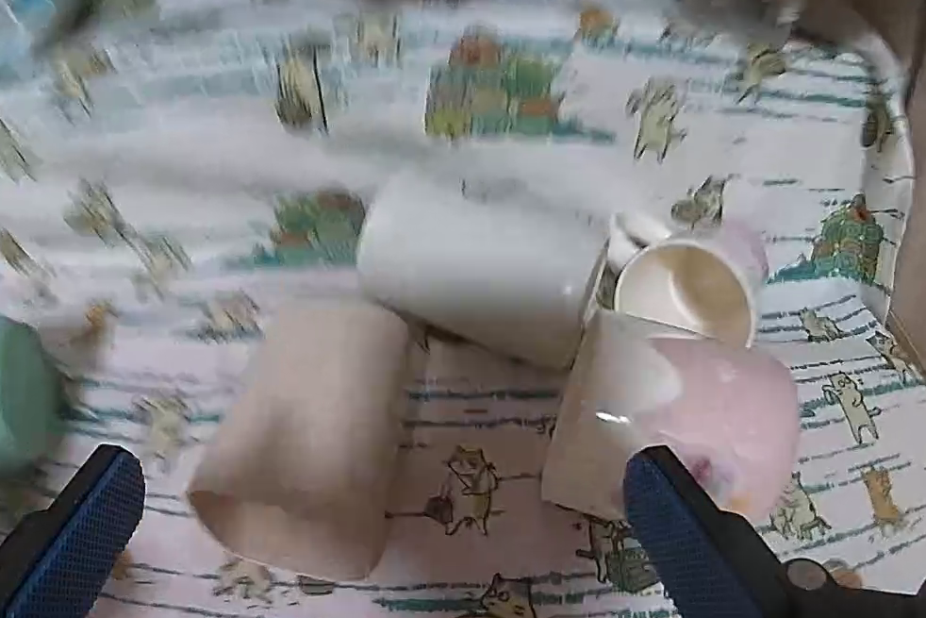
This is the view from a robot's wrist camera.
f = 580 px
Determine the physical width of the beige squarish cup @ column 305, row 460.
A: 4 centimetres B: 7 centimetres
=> B
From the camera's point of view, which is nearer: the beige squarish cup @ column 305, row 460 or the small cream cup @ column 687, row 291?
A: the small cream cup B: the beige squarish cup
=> B
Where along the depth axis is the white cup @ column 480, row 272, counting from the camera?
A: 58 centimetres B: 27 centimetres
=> B
